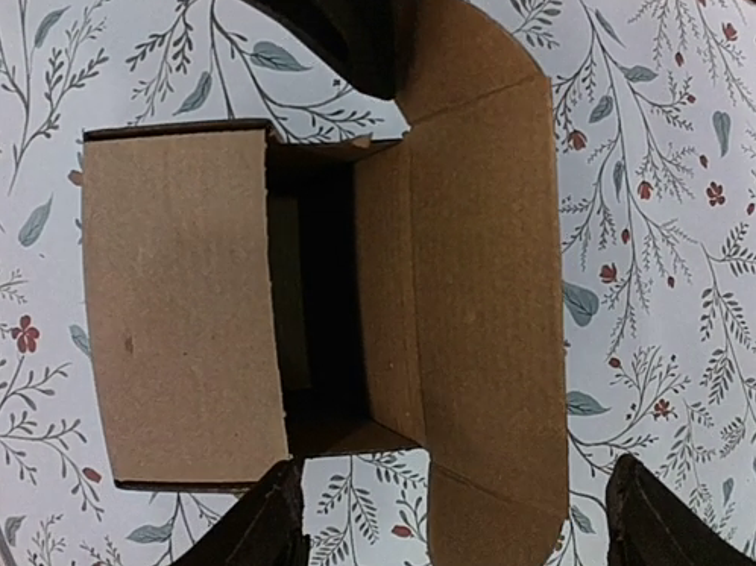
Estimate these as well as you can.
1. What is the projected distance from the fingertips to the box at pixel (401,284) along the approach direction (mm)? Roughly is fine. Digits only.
76
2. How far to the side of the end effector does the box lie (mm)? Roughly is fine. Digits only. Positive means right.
-16
